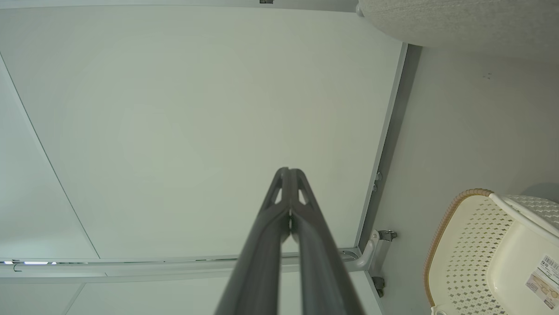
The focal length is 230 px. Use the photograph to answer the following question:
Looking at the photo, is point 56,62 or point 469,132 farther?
point 56,62

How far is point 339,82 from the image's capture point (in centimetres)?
70.5

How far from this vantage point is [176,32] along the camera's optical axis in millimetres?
628

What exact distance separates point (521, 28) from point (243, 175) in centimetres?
79.3

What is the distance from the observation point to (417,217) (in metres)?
0.730

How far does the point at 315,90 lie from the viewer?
0.717 meters

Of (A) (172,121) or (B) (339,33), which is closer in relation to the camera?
(B) (339,33)

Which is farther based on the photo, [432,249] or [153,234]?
[153,234]

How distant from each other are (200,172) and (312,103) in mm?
479

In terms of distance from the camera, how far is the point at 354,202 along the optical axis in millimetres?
944

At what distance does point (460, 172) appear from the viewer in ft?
1.840

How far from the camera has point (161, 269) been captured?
0.953 m

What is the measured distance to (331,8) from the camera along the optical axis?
1.998 ft

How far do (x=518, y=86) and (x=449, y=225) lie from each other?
11.86 inches

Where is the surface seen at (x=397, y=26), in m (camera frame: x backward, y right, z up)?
(-0.316, 0.168, 0.187)

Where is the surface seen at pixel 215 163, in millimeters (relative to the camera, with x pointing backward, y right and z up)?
(-833, -235, -23)

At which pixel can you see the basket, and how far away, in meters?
(496, 249), 0.428 meters

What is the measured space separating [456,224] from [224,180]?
710mm
